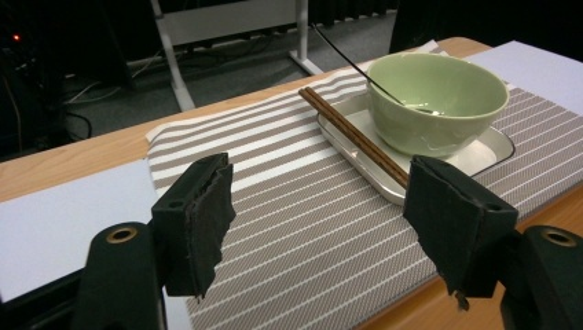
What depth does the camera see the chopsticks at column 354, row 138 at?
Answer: 0.277 m
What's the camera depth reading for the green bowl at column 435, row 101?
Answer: 0.320 m
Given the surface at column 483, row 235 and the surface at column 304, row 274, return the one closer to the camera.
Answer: the surface at column 483, row 235
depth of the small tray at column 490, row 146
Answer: 0.294 m
